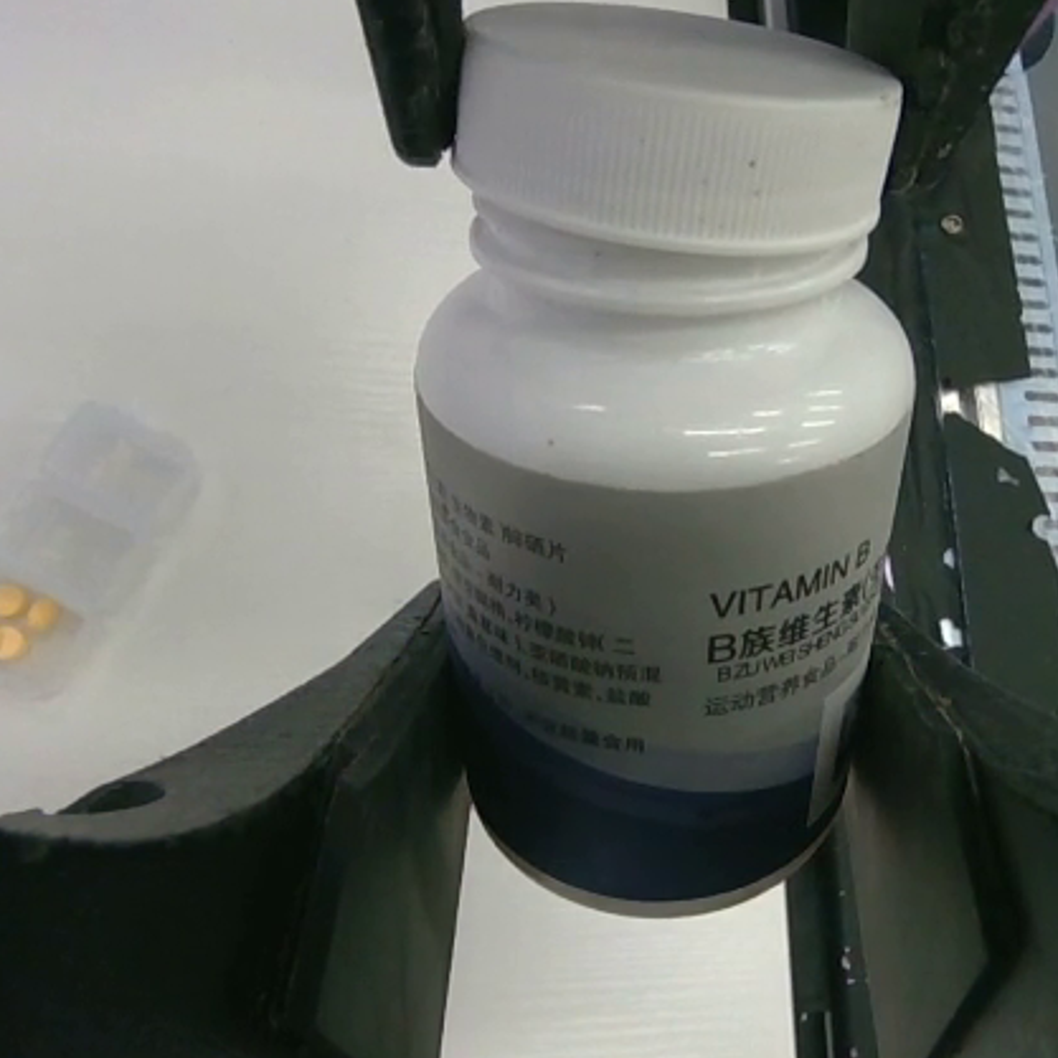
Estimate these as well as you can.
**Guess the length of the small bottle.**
about 9.4 cm

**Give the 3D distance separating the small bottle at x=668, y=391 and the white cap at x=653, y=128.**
about 2.1 cm

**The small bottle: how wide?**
about 4.6 cm

